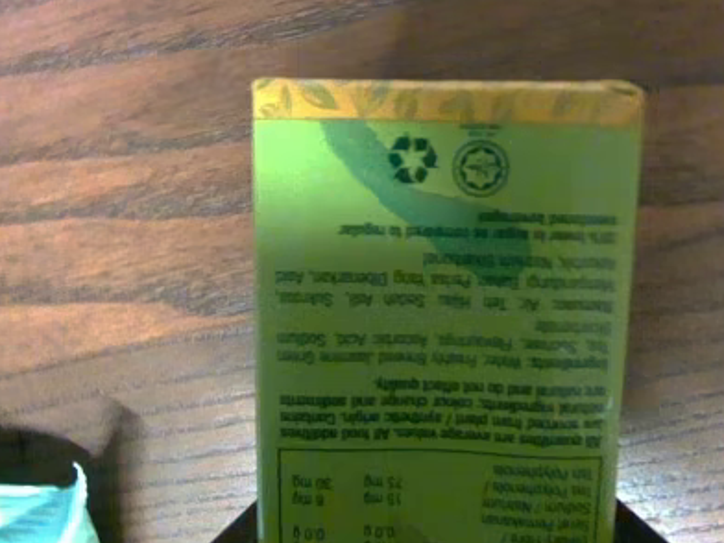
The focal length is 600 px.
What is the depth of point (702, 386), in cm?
11.3
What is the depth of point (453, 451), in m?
0.07
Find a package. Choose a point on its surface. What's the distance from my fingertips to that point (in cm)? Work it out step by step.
Where the fingertips would meet: pixel (416, 540), depth ≈ 9.5 cm
Package: pixel (446, 191), depth ≈ 6.0 cm
Ahead = object depth − fingertip depth = 6.0 − 9.5 = -3.5 cm
Right of the fingertips ≈ 0.3 cm
Down from the fingertips ≈ -4.8 cm
Straight-line distance = √(ahead² + right² + down²) = √((-3.5)² + 0.3² + (-4.8)²) = 5.9 cm
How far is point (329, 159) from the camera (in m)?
0.06
